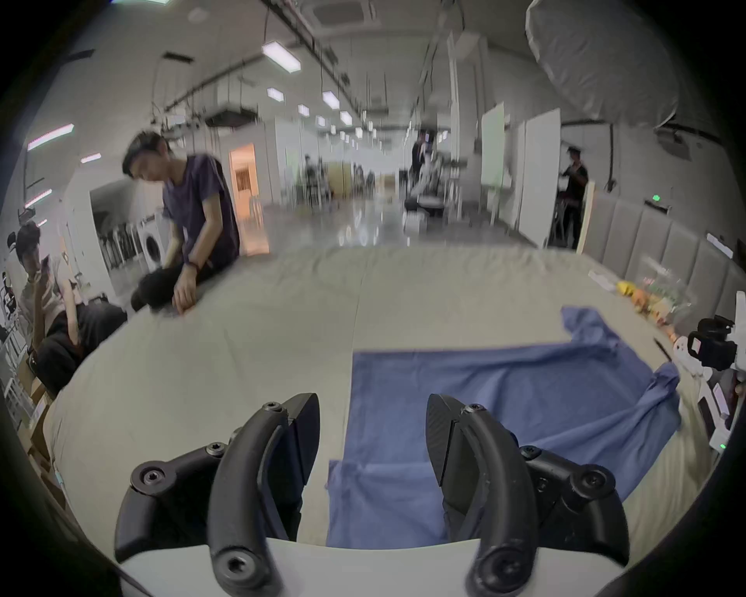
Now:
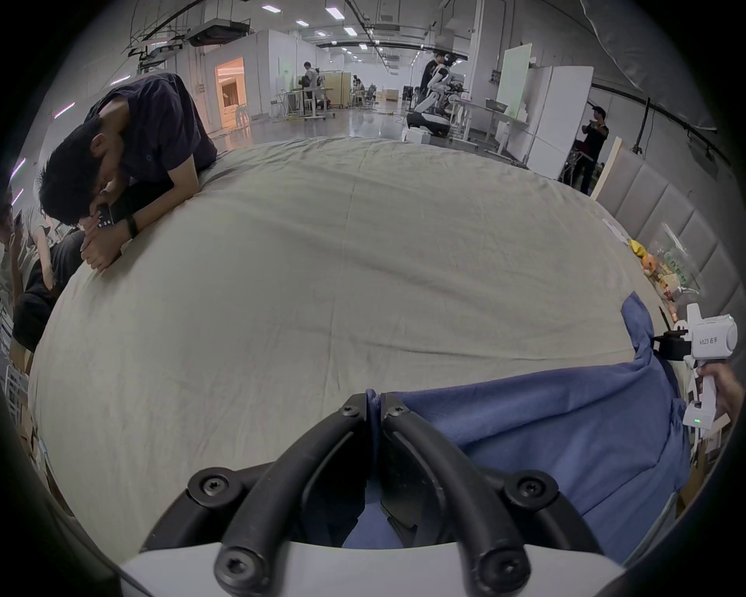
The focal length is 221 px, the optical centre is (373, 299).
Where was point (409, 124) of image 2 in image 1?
[407, 209]
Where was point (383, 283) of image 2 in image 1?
[380, 392]
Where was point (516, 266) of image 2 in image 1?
[489, 359]
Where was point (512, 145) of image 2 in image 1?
[503, 212]
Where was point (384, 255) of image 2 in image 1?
[381, 369]
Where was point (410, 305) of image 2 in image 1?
[399, 407]
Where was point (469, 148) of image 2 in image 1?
[463, 228]
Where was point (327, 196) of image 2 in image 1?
[336, 316]
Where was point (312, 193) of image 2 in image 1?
[324, 312]
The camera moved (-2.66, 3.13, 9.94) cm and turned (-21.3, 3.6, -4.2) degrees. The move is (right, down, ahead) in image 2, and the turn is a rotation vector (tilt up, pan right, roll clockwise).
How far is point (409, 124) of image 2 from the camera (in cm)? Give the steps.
Match in image 1: (407, 209)
Lens distortion: too large to triangulate
Depth by eye: about 278.6 cm
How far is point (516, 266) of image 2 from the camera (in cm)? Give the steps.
Match in image 1: (489, 359)
Lens distortion: too large to triangulate
Depth by eye: about 26.1 cm
